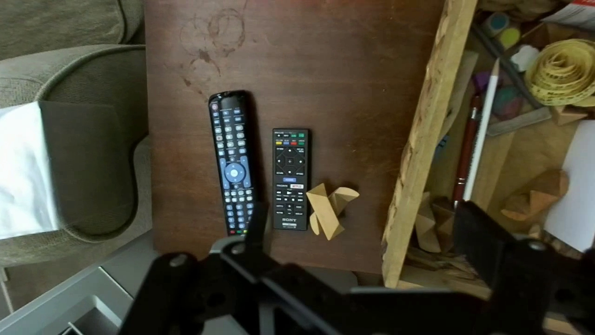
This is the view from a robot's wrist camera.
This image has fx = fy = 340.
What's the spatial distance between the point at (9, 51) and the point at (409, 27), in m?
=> 1.182 m.
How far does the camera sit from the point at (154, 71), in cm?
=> 46.1 cm.
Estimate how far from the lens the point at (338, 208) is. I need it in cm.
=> 43.9 cm.
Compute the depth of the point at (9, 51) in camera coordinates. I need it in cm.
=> 101.4 cm.
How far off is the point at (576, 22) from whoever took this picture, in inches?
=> 13.5 in.
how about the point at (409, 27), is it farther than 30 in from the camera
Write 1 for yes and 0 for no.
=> 0
